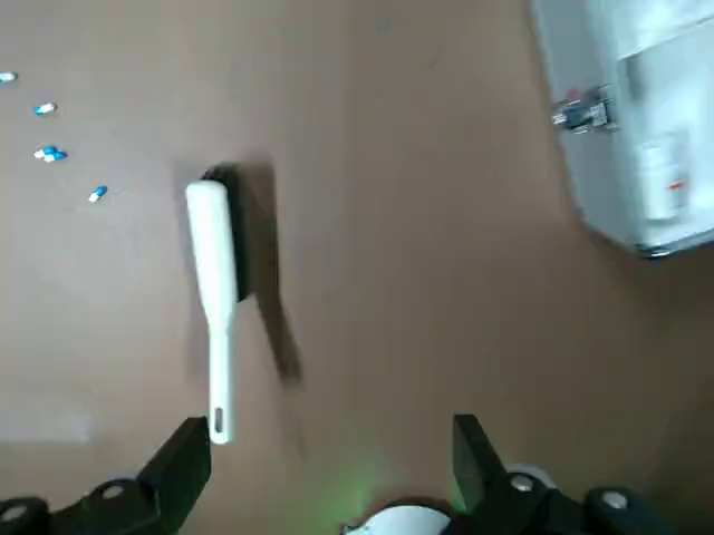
Seen from the gripper's frame, the fingertips reach the white brush by moving 137 mm to the left, 95 mm up and 269 mm forward.
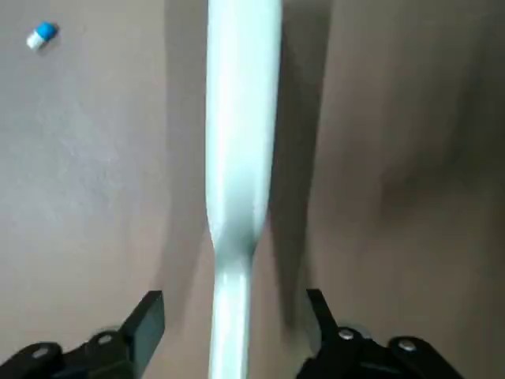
Seen from the gripper's frame, the fingertips reach the white brush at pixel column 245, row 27 by moving 4 mm to the right, 133 mm up and 6 mm forward.
